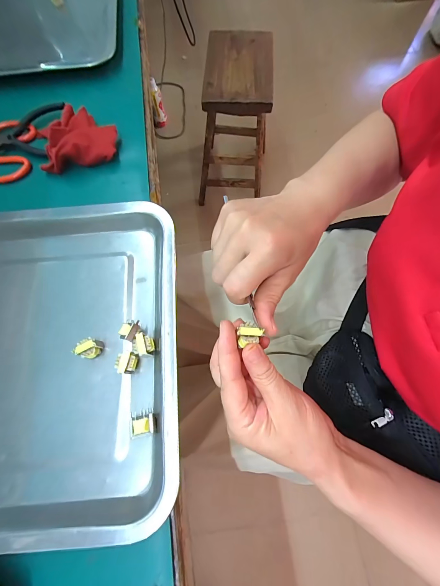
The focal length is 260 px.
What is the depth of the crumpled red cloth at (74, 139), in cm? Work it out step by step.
Edges: (39, 134), (118, 134)
True size: about 9.6 cm
Size in pixels = 118 - 39 = 79 px
Depth = focal length * true size / size in pixels = 260 * 9.6 / 79 = 31.6 cm
